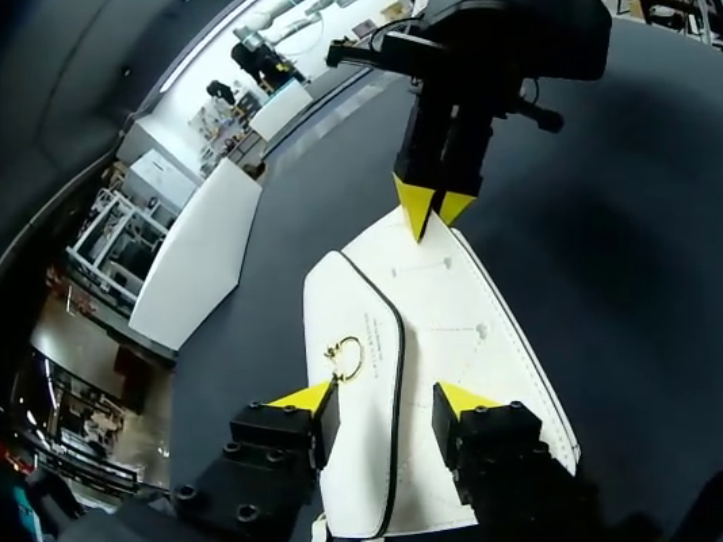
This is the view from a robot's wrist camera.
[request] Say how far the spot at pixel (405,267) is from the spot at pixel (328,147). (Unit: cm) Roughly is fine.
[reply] 52
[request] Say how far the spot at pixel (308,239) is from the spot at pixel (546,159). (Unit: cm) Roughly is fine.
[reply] 32
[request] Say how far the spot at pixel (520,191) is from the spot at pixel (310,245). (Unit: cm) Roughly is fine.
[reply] 27
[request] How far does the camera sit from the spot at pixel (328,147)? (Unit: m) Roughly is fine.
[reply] 0.61
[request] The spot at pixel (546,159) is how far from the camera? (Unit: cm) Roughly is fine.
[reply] 22
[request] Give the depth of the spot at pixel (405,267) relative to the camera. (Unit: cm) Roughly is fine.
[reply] 18
